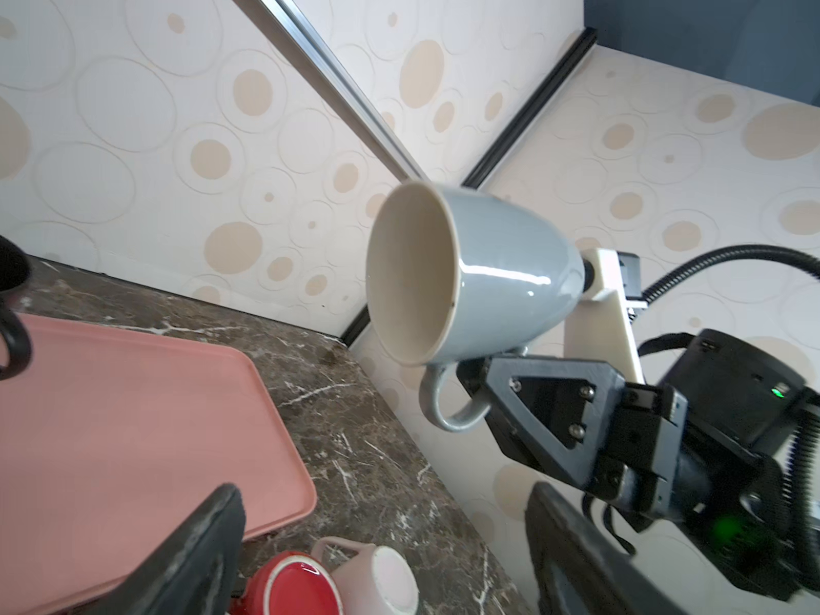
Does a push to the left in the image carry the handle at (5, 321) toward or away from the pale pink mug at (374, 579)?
Away from
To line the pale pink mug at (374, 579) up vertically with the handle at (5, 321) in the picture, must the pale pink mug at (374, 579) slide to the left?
Yes
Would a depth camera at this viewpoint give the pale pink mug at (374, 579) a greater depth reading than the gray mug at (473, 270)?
Yes
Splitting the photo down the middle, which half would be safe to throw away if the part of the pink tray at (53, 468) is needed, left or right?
Right
